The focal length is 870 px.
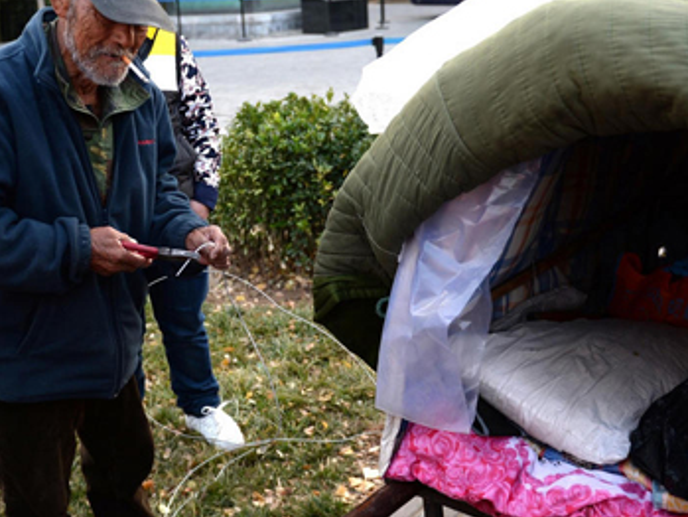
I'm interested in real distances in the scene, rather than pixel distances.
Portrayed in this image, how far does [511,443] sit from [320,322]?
0.63m

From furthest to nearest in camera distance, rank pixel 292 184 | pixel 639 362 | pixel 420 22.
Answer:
pixel 420 22, pixel 292 184, pixel 639 362

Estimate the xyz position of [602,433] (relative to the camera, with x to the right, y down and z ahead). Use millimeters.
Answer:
(697, 470, 2361)

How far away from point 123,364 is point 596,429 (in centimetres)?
132

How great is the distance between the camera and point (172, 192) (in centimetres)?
285

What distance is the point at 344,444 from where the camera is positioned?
12.8ft

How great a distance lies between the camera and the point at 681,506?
216 centimetres

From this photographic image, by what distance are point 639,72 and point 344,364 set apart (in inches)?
121

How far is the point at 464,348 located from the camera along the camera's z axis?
2325mm

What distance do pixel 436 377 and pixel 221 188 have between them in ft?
11.5

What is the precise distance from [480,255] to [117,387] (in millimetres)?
1088

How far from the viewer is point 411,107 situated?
2.08 m

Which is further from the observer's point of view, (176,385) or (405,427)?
(176,385)

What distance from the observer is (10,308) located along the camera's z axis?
2.30m

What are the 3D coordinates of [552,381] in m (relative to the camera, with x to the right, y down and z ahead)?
(0.60, 0.36, 2.53)

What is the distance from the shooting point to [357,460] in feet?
12.5

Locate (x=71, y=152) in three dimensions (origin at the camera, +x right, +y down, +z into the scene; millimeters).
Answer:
(-722, -280, 2299)

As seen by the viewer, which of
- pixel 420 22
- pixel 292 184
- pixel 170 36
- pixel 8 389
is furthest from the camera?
pixel 420 22

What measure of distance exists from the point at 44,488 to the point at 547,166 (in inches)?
66.0

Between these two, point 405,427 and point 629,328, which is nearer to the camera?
point 405,427

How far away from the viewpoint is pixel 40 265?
2153 mm

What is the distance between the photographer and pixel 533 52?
181cm

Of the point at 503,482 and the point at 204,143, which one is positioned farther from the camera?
the point at 204,143
